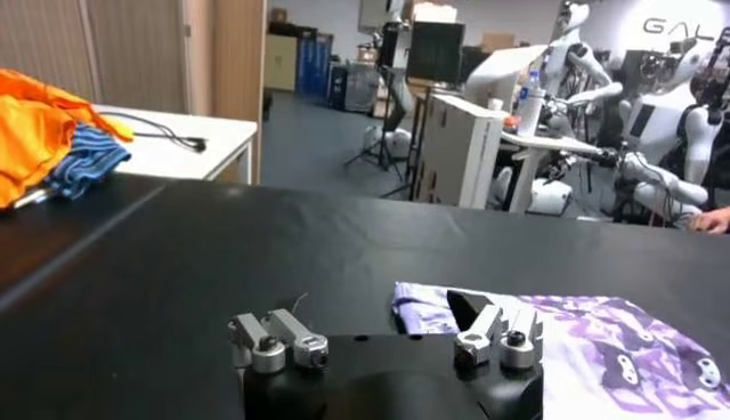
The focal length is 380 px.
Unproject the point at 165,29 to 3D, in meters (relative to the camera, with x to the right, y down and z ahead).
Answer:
(-0.905, -0.823, 1.680)

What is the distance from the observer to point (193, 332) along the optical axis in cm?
36.0

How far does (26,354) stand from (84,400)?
0.267 feet

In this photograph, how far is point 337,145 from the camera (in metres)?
4.27

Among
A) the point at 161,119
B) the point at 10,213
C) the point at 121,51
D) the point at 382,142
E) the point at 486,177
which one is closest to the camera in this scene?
the point at 10,213

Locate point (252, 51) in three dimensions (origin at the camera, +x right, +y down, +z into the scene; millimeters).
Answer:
(-603, -846, 1983)

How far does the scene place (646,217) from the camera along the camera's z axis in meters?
2.11

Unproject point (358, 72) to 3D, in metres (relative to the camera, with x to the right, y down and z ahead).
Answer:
(-0.113, -2.188, 5.907)

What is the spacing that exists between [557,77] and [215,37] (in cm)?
236.8

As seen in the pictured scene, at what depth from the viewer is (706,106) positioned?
1.78m

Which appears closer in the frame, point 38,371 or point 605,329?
point 38,371

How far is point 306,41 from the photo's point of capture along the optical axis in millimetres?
6272

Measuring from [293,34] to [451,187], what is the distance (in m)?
5.70

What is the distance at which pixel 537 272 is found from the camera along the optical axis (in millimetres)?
547

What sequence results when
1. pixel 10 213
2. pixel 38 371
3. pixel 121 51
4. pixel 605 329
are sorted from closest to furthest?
pixel 38 371
pixel 605 329
pixel 10 213
pixel 121 51

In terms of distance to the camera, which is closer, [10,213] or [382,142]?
[10,213]

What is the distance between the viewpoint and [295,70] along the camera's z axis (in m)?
6.47

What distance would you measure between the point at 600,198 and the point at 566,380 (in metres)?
3.80

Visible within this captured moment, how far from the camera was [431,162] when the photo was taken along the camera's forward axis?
189.5 cm

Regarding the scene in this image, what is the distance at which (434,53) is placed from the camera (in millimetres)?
2177

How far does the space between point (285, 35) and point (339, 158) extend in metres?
3.58

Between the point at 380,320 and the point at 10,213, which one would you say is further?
the point at 10,213

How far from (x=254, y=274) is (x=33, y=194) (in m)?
0.38
